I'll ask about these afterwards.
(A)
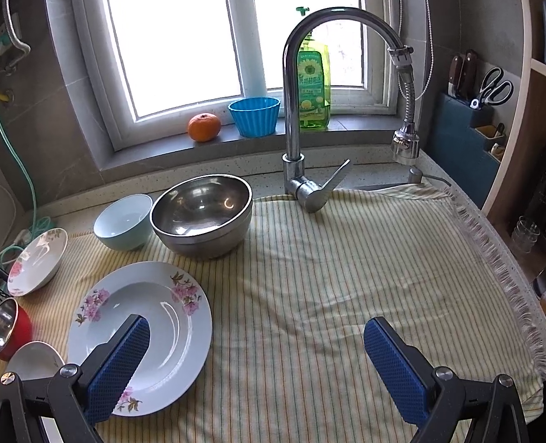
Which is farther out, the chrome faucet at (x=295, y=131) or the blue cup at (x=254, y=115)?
the blue cup

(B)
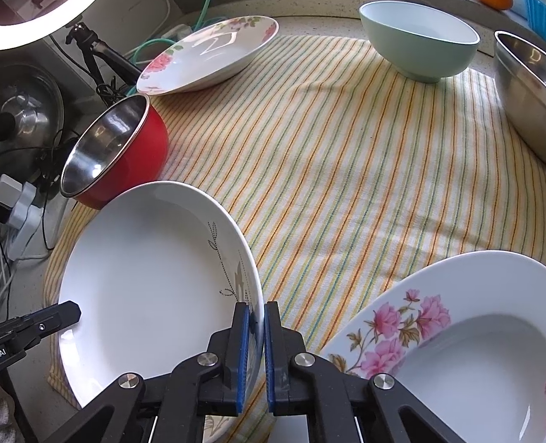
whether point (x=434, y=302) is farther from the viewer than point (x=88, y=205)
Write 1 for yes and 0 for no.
0

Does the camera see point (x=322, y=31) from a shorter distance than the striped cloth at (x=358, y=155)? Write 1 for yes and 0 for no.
0

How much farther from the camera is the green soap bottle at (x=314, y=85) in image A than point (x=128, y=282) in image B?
30.8 centimetres

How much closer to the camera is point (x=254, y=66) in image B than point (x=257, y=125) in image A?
26.3 centimetres

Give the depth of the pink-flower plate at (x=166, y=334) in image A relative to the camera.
25.2 centimetres

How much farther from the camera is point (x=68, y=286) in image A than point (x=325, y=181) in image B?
15.5 centimetres

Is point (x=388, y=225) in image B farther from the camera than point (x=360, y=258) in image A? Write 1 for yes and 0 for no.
0

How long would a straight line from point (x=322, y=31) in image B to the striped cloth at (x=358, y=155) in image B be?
29.2 centimetres

